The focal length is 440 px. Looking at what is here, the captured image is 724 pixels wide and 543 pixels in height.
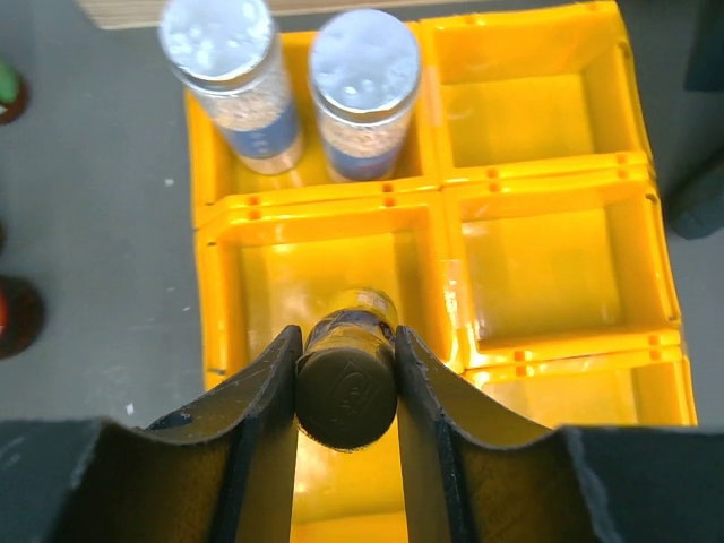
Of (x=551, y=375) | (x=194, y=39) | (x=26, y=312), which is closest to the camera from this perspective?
(x=194, y=39)

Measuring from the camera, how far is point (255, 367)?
0.106 meters

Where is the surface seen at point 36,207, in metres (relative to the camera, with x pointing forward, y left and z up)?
(0.364, 0.270, 0.056)

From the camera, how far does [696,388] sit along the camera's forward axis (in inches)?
14.08

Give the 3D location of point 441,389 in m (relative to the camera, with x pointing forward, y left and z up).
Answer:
(0.092, -0.017, -0.024)

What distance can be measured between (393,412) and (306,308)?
0.923 feet

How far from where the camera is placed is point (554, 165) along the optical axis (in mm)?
293

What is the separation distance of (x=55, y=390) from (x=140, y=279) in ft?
0.358

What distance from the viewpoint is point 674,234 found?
370mm

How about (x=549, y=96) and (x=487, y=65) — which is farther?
(x=549, y=96)

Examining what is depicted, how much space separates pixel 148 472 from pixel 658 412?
398mm

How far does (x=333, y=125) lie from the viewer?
244 mm

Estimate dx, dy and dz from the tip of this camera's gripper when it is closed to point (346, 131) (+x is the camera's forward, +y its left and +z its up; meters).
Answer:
(0.096, 0.005, 0.099)

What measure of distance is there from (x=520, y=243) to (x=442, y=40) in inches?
6.60

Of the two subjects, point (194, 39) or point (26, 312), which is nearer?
point (194, 39)

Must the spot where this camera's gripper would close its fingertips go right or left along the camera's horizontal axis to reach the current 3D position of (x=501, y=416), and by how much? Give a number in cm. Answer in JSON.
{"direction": "right", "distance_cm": 2.7}

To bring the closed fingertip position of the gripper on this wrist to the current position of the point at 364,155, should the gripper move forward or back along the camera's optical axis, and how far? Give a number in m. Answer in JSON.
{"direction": "forward", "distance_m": 0.127}

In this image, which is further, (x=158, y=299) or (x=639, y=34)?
(x=639, y=34)

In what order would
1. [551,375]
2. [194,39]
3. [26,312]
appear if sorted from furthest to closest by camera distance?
[26,312] > [551,375] > [194,39]

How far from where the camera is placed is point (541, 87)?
379 mm

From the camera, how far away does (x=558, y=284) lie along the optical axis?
1.187 ft

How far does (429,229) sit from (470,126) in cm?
13.5

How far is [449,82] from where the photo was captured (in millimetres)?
373

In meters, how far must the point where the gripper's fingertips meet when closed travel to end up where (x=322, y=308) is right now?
0.210

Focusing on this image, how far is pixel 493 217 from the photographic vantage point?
356mm

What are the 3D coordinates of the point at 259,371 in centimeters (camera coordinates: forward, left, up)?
(10.2, 2.4, -2.2)

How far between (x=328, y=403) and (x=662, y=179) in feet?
1.293
